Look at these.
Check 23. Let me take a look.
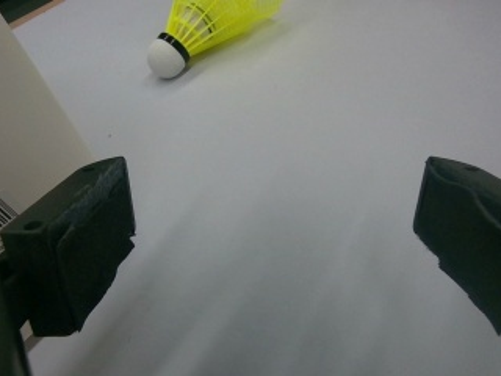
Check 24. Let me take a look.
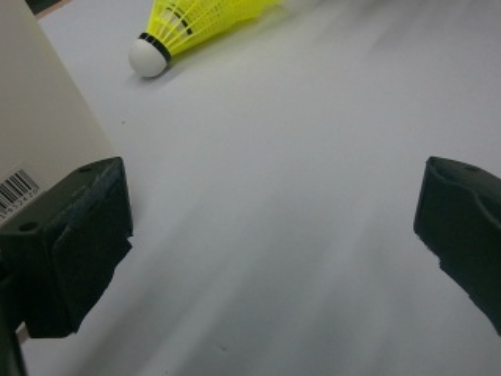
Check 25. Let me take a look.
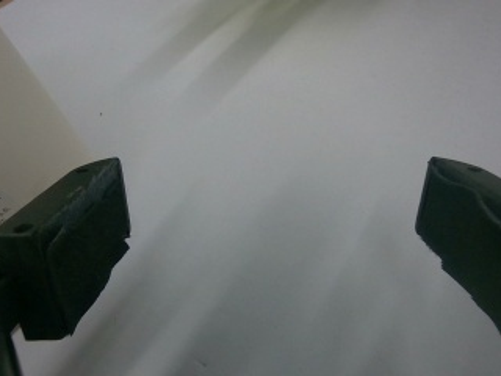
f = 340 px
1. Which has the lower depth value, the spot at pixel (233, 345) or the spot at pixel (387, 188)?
the spot at pixel (233, 345)
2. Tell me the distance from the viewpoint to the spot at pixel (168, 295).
about 127 millimeters
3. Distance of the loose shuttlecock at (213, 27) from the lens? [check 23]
about 244 millimeters
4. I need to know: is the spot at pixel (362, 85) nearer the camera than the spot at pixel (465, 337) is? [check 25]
nope
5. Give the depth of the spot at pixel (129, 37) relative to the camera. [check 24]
about 314 millimeters
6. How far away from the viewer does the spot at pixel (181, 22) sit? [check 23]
about 234 millimeters
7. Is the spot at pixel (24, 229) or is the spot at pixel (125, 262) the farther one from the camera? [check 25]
the spot at pixel (125, 262)
